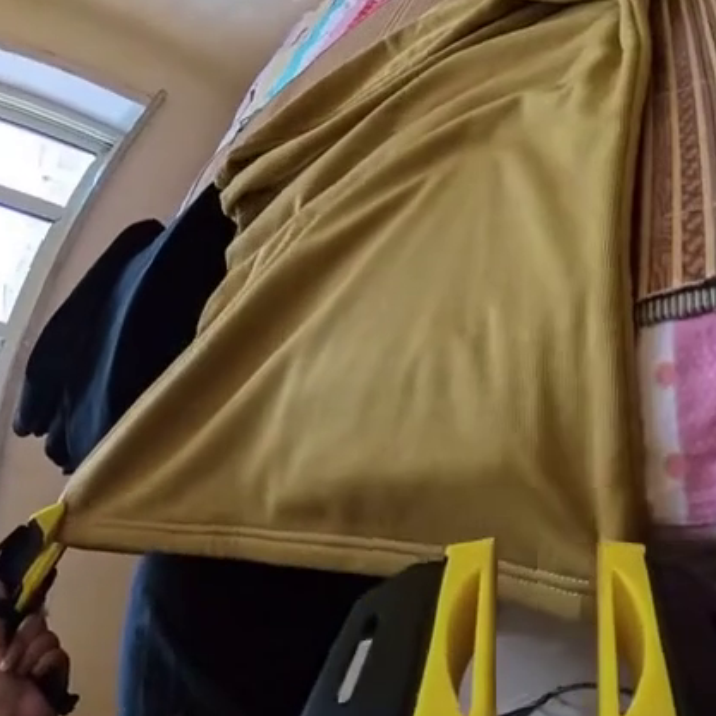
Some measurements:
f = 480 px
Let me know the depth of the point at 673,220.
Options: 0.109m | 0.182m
0.182m
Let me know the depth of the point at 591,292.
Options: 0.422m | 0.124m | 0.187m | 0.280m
0.187m
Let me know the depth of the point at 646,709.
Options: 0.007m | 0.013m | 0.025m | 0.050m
0.050m
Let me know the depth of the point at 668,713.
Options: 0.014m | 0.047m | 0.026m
0.047m
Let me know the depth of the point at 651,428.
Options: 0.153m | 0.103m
0.153m
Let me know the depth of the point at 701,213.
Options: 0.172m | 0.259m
0.172m
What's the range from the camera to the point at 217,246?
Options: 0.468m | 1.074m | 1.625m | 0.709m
0.709m
